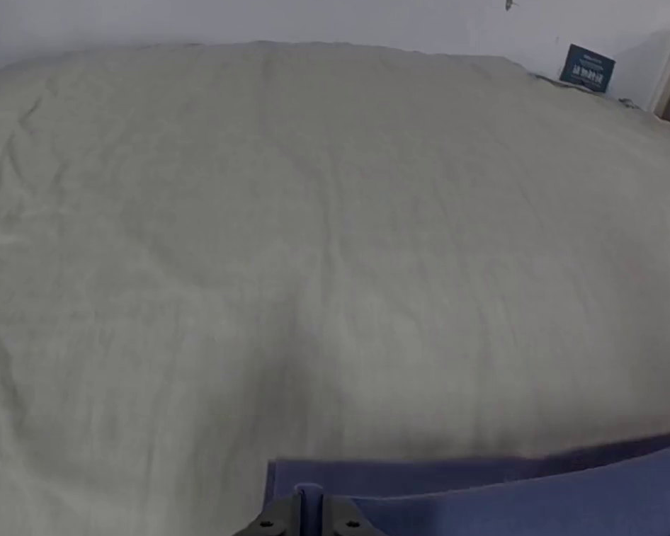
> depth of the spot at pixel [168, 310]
Approx. 27.8 centimeters.
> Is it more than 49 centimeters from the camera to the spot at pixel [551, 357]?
No.
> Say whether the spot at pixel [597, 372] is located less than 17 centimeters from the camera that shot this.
No.
